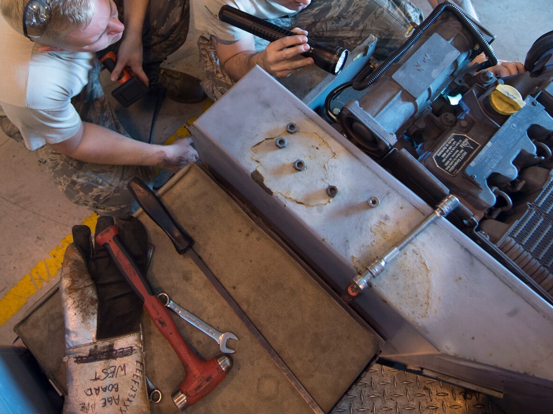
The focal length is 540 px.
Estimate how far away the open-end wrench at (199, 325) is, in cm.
116.1
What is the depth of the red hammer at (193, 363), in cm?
113.8
